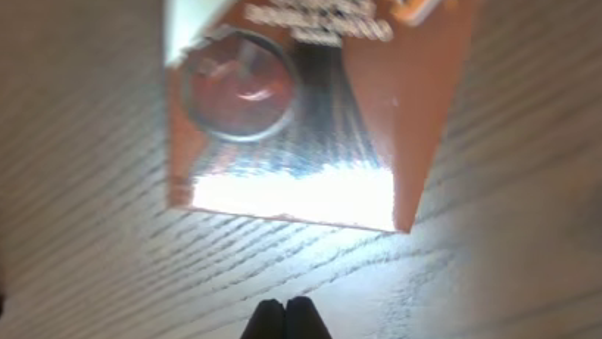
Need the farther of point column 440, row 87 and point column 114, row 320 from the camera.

point column 114, row 320

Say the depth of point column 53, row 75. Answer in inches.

around 5.7 in

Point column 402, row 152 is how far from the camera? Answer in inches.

around 5.3 in

